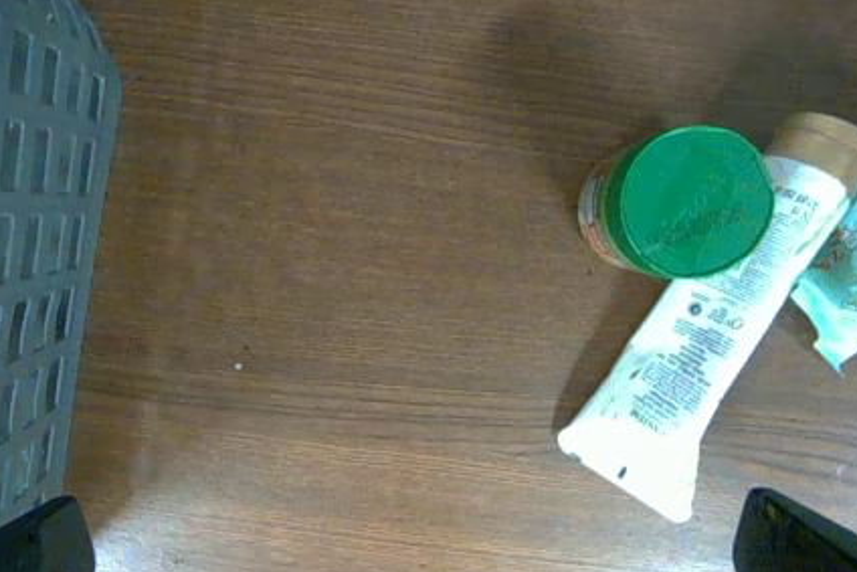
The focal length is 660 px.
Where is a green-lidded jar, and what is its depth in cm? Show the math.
Pixel: (680, 199)
Edge pixels: (653, 139), (699, 275)
Size in pixels = sqrt((699 - 653)**2 + (275 - 139)**2) = 144 px
Physical size ~ 6.1 cm
Depth = focal length * physical size / size in pixels = 660 * 6.1 / 144 = 28.0 cm
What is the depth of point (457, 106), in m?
0.357
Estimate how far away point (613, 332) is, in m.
0.368
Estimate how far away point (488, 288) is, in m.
0.366
